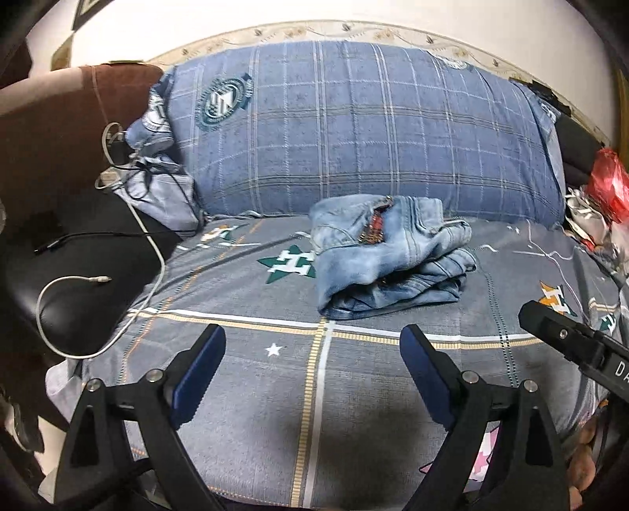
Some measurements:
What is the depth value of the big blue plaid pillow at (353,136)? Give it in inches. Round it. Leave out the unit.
18
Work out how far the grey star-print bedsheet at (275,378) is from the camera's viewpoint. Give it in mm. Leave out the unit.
206
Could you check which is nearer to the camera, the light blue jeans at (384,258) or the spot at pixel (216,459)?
spot at pixel (216,459)
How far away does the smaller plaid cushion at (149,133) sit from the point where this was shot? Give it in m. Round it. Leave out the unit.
0.41
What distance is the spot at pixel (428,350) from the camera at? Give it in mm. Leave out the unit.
84
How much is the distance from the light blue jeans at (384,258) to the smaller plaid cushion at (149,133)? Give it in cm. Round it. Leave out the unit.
57
